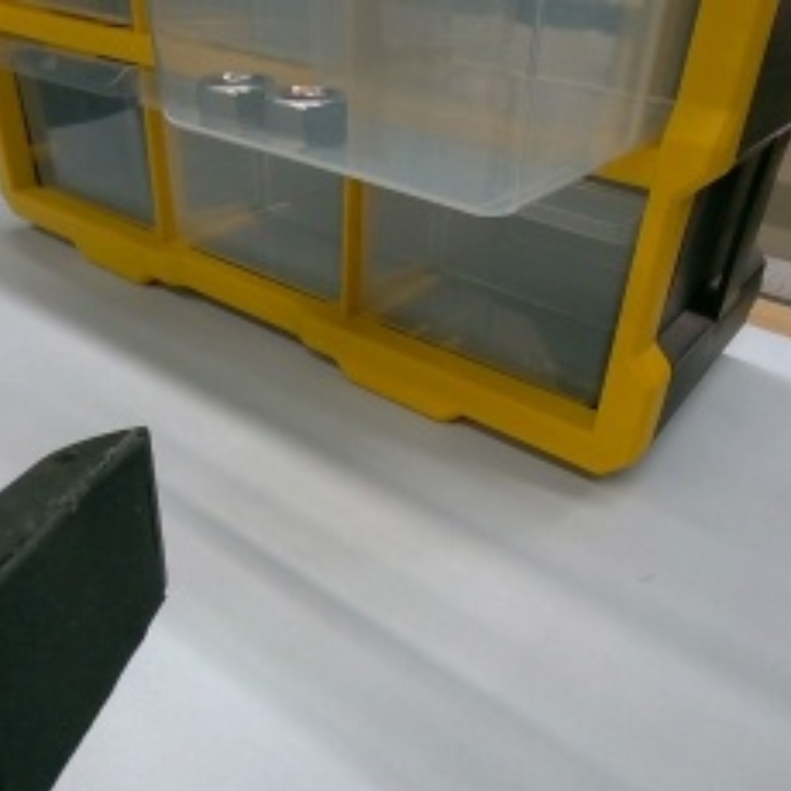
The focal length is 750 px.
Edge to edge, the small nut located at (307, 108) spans 13 millimeters.
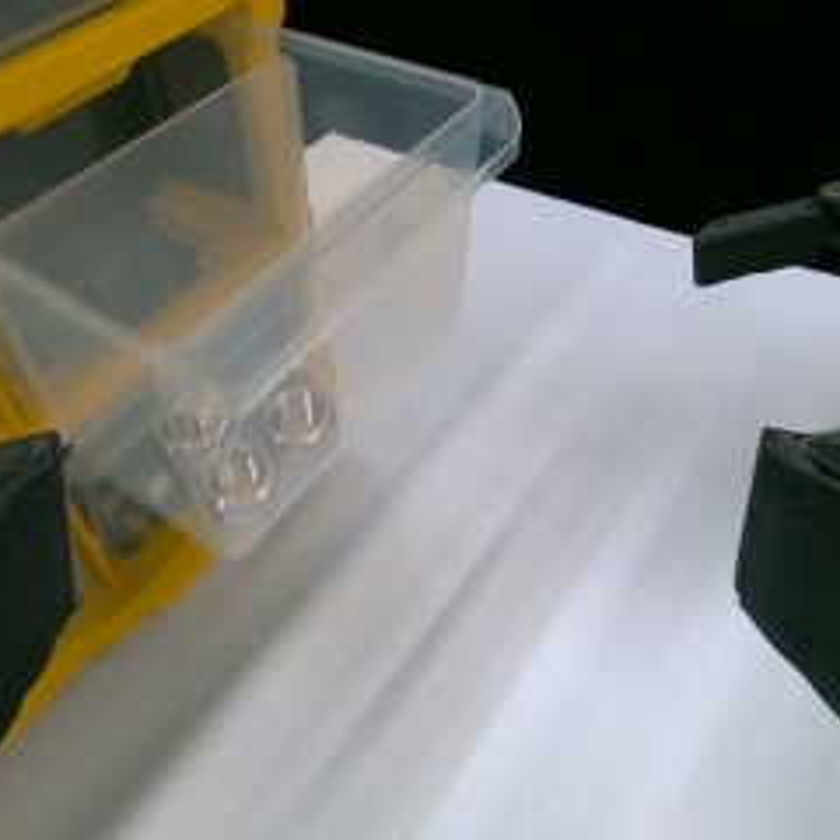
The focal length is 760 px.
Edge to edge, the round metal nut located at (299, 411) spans 16 millimeters.
